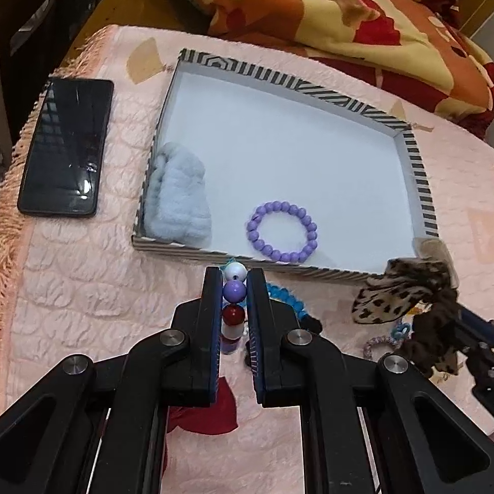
> To slide the chair seen at <23, 24> to the nearest side edge of the photo, which way should it move, left or right? Format: JSON
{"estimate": "left"}
> If you pan a magnifier downward starting at the photo's top edge, which of the chair seen at <23, 24> or the pale blue fluffy scrunchie seen at <180, 197> does it pass over first? Format: JSON
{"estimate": "the chair"}
> Explaining to a person looking back at the camera: is the pale blue fluffy scrunchie seen at <180, 197> on their left or right relative to the black phone seen at <66, 146>? Format: JSON
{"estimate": "left"}
